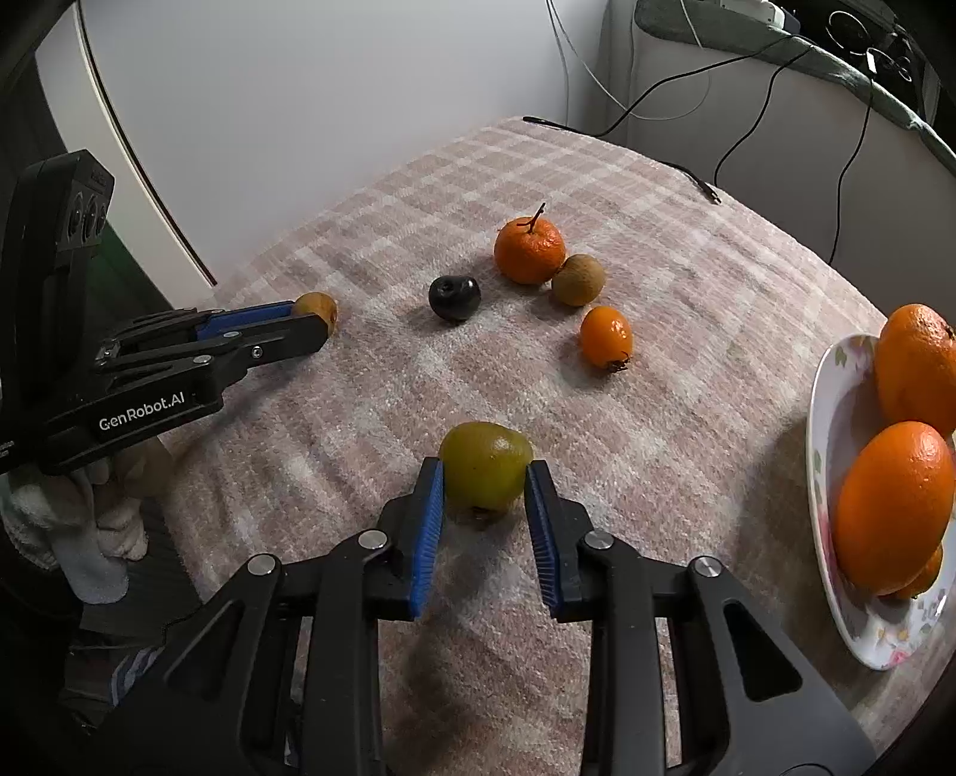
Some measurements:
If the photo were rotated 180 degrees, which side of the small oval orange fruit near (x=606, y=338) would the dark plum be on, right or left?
right
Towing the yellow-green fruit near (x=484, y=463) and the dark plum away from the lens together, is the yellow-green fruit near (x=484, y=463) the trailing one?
yes
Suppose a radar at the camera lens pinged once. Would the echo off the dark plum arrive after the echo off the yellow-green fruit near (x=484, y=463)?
yes
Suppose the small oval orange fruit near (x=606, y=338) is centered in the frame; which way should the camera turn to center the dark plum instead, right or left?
left
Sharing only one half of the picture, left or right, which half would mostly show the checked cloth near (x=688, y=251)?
right
